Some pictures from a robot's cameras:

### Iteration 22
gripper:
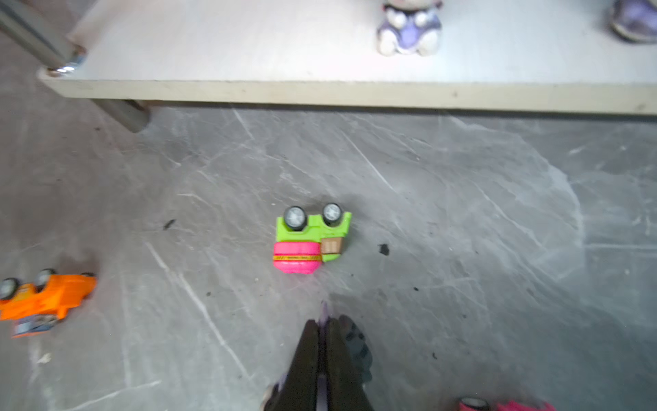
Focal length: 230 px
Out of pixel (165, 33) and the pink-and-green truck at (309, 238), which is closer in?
In this photo, of pixel (165, 33) and the pink-and-green truck at (309, 238), the one closer to the camera is the pink-and-green truck at (309, 238).
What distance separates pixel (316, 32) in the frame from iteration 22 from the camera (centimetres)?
In camera coordinates, pixel (316, 32) in the frame from iteration 22 has a depth of 14.6 cm.

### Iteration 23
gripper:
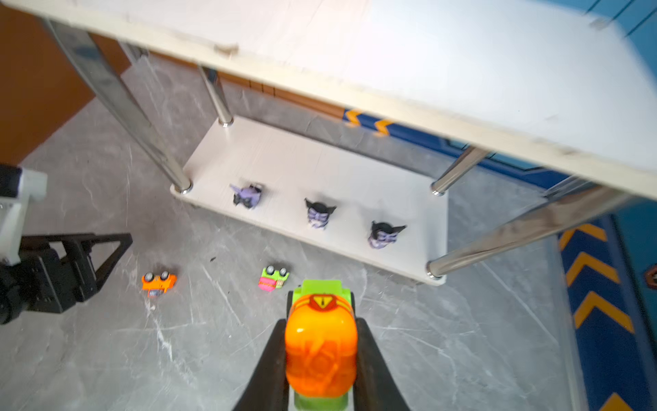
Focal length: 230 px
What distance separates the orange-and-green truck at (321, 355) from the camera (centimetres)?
Relative to the camera, the orange-and-green truck at (321, 355) sits at a depth of 7.1 cm.
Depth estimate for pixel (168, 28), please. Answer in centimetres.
The image puts pixel (168, 28) at a depth of 15.2 cm.
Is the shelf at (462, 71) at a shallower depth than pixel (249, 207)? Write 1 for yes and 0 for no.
1
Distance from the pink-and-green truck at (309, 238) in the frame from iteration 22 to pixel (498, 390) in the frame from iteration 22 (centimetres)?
From pixel (498, 390) in the frame from iteration 22 to the pink-and-green truck at (309, 238) in the frame from iteration 22 it is 12.3 cm.
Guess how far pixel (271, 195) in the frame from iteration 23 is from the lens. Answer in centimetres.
Measured from the camera, pixel (271, 195) in the frame from iteration 23 is 42.4 cm away.
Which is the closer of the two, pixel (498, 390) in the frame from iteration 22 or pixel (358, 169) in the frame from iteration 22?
The nearer to the camera, of pixel (498, 390) in the frame from iteration 22 and pixel (358, 169) in the frame from iteration 22, is pixel (498, 390) in the frame from iteration 22.
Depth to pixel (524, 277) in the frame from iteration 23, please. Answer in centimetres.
Relative to the camera, pixel (524, 277) in the frame from iteration 23 sits at a depth of 47.2 cm.
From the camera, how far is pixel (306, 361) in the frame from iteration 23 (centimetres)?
The image puts pixel (306, 361) in the frame from iteration 23 at a depth of 7.1 cm.
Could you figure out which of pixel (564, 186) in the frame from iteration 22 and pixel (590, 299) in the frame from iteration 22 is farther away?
Checking pixel (564, 186) in the frame from iteration 22 against pixel (590, 299) in the frame from iteration 22, the farther from the camera turns out to be pixel (564, 186) in the frame from iteration 22.
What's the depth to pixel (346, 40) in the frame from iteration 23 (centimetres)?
The image puts pixel (346, 40) in the frame from iteration 23 at a depth of 16.5 cm.
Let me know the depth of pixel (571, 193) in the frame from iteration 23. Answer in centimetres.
The camera sees pixel (571, 193) in the frame from iteration 23 at a depth of 18.8 cm.
